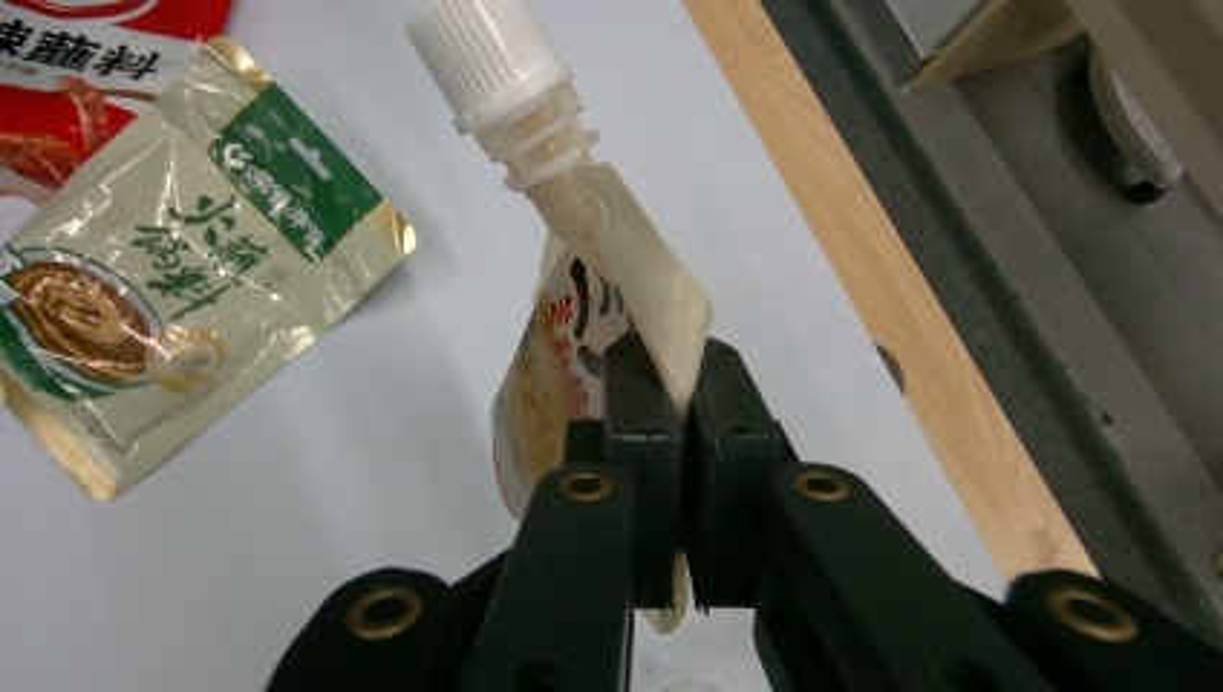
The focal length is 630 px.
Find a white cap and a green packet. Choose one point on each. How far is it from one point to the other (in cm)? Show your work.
White cap: pixel (483, 44), depth ≈ 8.8 cm
Green packet: pixel (217, 237), depth ≈ 29.4 cm
Difference in the image plane ≈ 16.7 cm
Depth difference = 29.4 - 8.8 = 20.6 cm
Straight-line distance = sqrt(difference in the image plane^2 + depth difference^2) = sqrt(16.7^2 + 20.6^2) = 26.5 cm
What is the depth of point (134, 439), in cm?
26.8
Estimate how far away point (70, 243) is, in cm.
26.4
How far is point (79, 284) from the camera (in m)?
0.262
